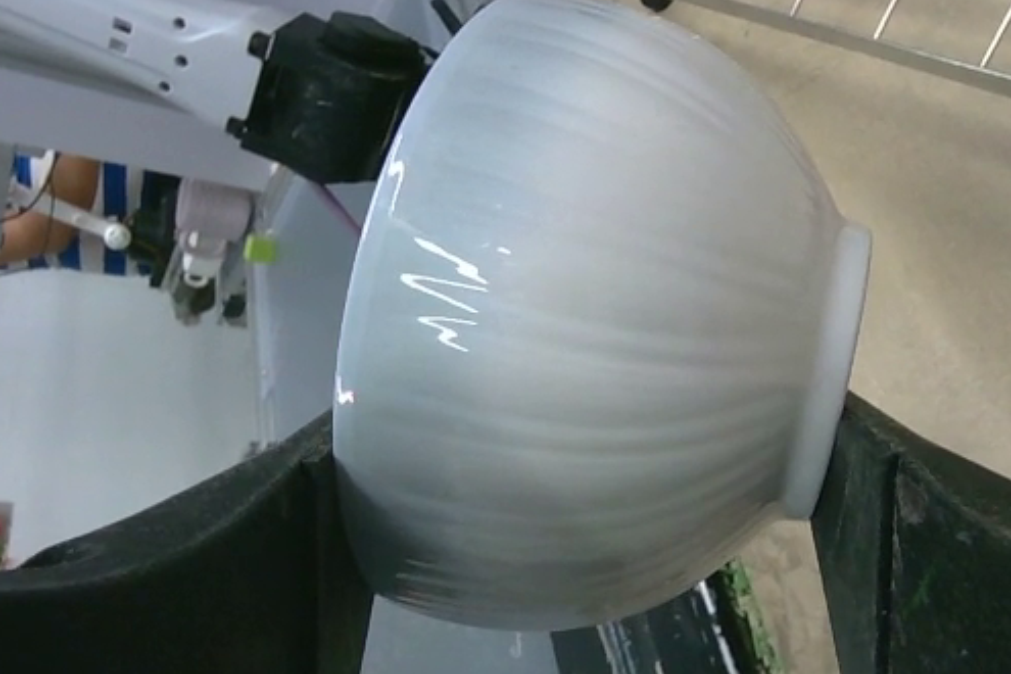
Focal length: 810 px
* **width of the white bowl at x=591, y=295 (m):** 0.070
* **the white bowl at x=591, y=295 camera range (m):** 0.102
